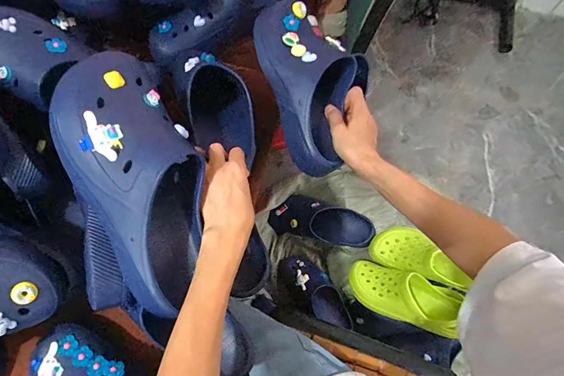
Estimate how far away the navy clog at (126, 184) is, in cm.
36.5
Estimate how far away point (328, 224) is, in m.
0.929
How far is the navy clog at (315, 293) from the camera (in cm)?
95.4
